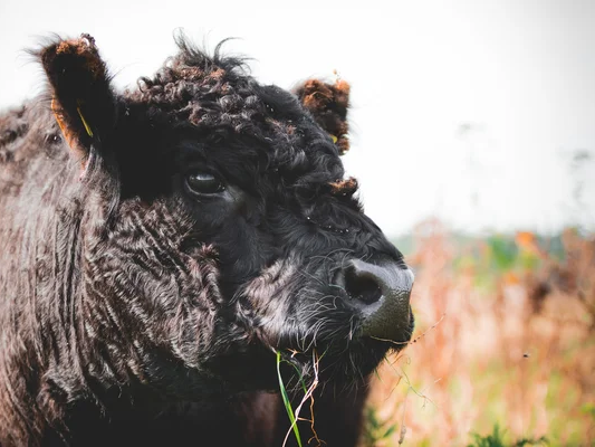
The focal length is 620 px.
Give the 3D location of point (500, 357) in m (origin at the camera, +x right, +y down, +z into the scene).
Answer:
(2.32, 1.53, 7.15)

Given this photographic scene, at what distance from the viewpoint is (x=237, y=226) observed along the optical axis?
2945 mm

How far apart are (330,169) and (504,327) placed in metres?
4.41

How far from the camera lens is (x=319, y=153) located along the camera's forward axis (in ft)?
10.2

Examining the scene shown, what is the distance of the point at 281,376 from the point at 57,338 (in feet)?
4.50

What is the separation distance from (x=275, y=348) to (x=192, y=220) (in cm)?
74

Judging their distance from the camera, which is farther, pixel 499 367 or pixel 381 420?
pixel 499 367

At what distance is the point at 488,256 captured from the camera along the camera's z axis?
7.75m

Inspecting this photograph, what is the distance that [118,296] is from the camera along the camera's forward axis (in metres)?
3.14

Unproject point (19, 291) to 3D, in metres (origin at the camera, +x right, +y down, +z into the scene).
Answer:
(-1.62, 0.39, 3.59)

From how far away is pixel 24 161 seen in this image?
4.09 m

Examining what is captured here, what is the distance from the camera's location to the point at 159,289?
3055 millimetres

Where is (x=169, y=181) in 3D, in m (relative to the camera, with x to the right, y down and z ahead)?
(-0.64, -0.21, 3.08)

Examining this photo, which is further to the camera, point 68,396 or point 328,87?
point 328,87

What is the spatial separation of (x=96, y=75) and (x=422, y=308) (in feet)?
13.4

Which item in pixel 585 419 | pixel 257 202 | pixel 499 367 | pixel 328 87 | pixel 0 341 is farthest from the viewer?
pixel 499 367

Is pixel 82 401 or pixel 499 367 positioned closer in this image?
pixel 82 401

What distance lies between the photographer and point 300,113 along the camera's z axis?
3.31m

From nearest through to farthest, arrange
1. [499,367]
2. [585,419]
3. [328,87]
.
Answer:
[328,87]
[585,419]
[499,367]

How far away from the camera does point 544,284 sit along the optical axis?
239 inches

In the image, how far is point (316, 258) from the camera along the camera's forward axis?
8.97 feet

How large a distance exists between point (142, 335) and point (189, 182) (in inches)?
32.0

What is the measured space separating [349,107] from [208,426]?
8.06 ft
